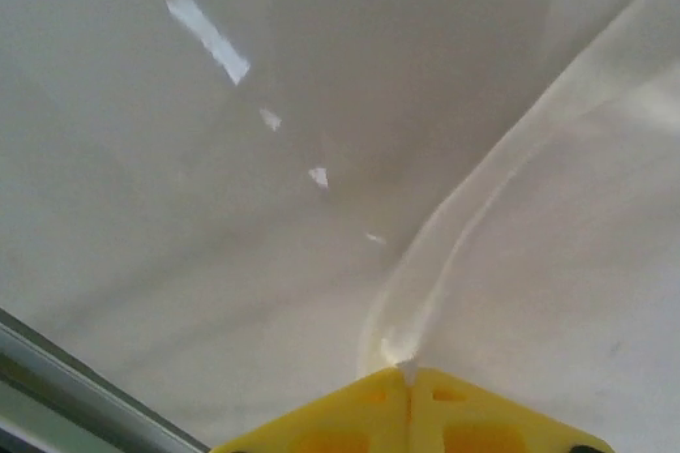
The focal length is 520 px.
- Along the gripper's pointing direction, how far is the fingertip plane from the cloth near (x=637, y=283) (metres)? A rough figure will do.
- 0.02m
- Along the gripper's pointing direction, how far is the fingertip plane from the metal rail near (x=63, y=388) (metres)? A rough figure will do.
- 0.03m
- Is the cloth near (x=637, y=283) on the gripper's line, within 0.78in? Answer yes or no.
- No
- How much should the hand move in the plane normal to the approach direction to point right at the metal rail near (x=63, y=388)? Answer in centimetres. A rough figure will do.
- 9cm to the left, 3cm down
